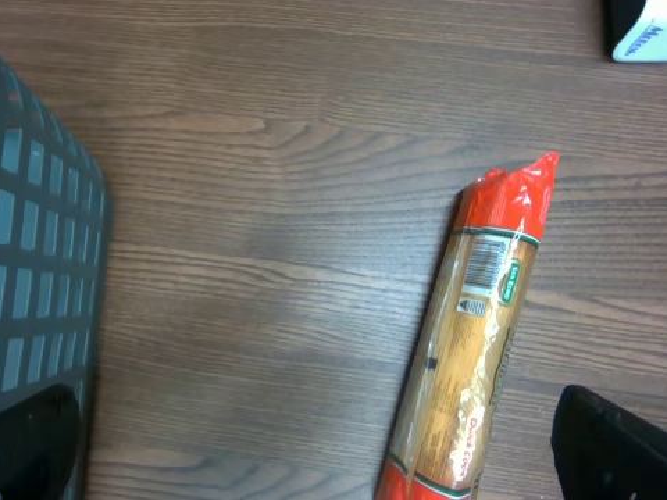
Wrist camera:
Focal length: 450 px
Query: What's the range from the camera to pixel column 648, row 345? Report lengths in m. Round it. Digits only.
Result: 0.38
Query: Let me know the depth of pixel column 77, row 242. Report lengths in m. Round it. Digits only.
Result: 0.29
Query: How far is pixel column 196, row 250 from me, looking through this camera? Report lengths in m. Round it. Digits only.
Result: 0.37
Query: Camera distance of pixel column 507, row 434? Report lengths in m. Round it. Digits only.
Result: 0.36
